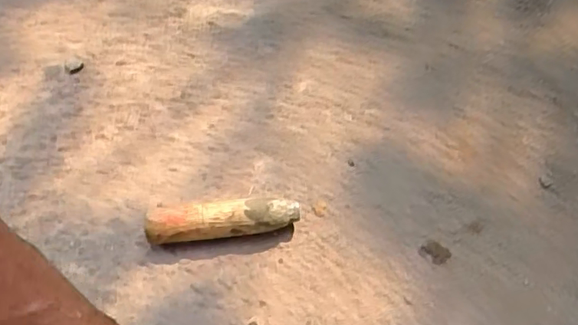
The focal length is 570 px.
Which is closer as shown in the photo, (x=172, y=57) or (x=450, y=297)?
(x=450, y=297)

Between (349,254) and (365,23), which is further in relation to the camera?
(365,23)

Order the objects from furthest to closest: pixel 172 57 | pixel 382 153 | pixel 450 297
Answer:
pixel 172 57 > pixel 382 153 > pixel 450 297

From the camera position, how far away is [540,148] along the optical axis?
0.62 metres

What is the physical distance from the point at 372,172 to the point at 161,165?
217 millimetres

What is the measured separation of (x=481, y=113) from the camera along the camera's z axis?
648mm

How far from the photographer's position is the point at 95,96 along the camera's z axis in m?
0.65

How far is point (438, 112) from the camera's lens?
64.6 cm

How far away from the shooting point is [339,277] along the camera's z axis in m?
0.52

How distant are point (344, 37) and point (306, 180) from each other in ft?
0.73

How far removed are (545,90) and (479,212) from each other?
0.658 ft

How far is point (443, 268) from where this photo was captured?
53.2 cm

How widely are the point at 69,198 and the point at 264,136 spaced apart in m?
0.20

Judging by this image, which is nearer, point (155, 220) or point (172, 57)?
point (155, 220)

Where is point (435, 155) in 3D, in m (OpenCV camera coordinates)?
(0.154, -0.007, 0.606)

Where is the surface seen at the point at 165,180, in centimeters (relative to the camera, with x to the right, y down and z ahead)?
(-12.4, 1.8, 58.0)

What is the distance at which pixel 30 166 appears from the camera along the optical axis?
0.58 m

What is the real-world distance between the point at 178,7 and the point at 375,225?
38.4 centimetres

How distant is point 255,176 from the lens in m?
0.58

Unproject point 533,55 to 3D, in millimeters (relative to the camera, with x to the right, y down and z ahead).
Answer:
(300, -131, 703)

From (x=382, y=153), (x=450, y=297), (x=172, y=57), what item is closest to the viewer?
(x=450, y=297)

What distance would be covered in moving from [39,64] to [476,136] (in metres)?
0.51

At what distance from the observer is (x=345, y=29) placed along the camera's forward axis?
0.72m
